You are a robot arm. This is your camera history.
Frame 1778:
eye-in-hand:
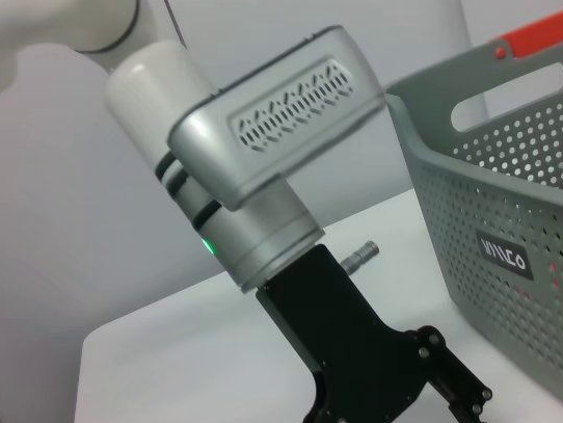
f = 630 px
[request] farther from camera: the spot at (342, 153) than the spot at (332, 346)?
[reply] yes
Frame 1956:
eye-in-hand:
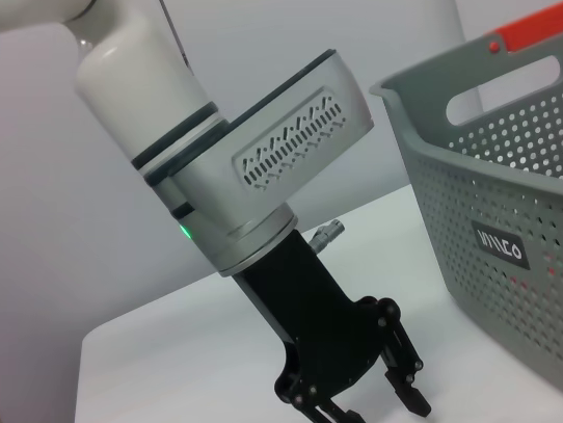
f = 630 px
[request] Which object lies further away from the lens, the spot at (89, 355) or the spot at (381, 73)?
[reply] The spot at (381, 73).
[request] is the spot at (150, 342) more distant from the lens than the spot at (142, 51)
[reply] yes
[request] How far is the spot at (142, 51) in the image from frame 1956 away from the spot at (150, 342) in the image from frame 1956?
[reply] Just about 16.8 inches.
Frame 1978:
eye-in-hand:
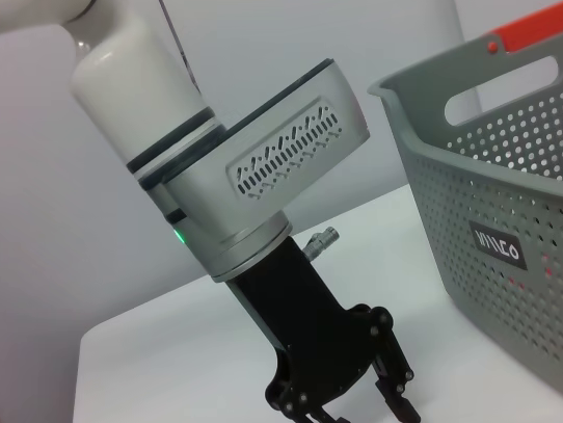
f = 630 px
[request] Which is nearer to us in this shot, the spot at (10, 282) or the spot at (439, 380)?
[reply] I'd say the spot at (439, 380).
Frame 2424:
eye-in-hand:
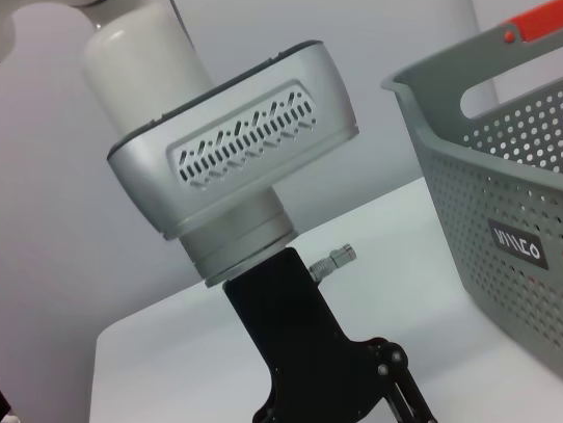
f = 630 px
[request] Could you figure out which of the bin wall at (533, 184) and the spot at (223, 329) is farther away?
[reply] The spot at (223, 329) is deeper.
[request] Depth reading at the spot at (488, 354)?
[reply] Depth: 17.4 inches.
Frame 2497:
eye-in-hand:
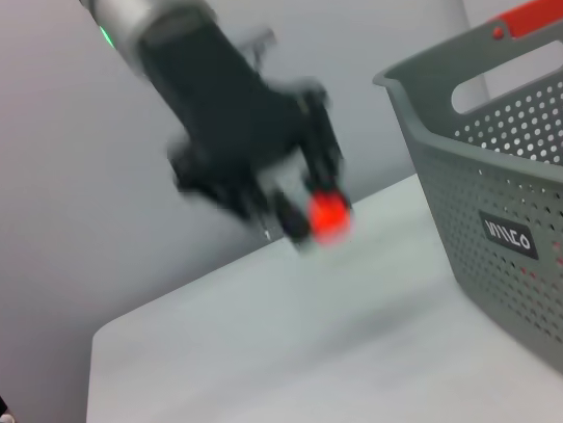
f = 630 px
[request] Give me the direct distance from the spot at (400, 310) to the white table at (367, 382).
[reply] ~3.7 inches
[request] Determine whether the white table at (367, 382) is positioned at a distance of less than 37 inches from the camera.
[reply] yes
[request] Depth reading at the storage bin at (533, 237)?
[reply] Around 13.7 inches.
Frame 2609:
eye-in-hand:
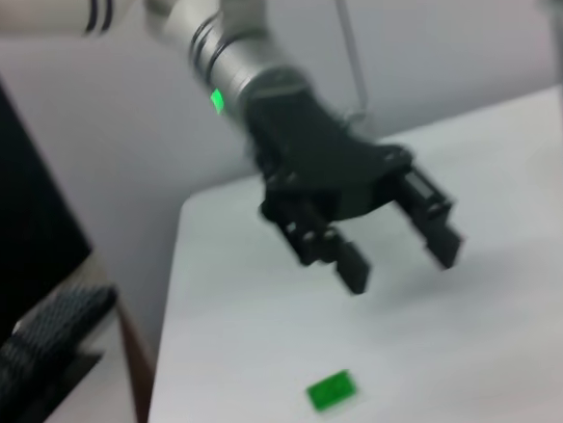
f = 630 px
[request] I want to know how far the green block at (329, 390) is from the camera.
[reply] The depth is 16.1 inches.
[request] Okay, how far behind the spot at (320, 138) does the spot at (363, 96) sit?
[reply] The spot at (363, 96) sits 14.3 inches further back.
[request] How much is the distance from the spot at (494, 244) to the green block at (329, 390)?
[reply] roughly 7.6 inches
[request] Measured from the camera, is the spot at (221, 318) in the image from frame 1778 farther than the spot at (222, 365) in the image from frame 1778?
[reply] yes
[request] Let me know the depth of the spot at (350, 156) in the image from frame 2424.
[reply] Depth: 32.0 inches.
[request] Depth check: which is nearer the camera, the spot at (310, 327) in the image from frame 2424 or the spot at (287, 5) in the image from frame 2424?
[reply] the spot at (310, 327) in the image from frame 2424
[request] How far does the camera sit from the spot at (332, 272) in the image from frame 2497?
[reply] Estimated at 25.6 inches.
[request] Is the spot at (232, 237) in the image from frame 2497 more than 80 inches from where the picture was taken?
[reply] no
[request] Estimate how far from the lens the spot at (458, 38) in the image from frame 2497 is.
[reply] Depth: 20.5 inches.
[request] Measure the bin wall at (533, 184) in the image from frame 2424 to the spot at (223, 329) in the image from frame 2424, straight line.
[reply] The distance is about 15.5 inches.
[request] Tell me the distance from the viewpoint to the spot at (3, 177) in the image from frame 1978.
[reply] Roughly 30.2 inches from the viewpoint.
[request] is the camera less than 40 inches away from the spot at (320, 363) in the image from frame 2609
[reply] yes
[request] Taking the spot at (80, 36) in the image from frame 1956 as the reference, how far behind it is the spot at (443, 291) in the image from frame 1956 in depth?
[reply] By about 8.0 inches.
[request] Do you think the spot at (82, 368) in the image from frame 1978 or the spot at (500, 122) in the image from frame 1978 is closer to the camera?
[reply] The spot at (500, 122) in the image from frame 1978 is the nearer one.
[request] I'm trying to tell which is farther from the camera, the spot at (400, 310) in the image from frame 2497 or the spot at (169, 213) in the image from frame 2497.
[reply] It would be the spot at (169, 213) in the image from frame 2497.
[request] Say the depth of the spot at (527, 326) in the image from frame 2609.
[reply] It's 16.5 inches away.
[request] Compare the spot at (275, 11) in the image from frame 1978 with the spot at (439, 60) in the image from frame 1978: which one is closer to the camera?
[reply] The spot at (439, 60) in the image from frame 1978 sits closer.
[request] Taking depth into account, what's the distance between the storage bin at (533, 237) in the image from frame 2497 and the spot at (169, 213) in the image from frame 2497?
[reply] Estimated: 20.2 inches.
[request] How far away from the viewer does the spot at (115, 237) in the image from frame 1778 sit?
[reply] Around 32.1 inches.
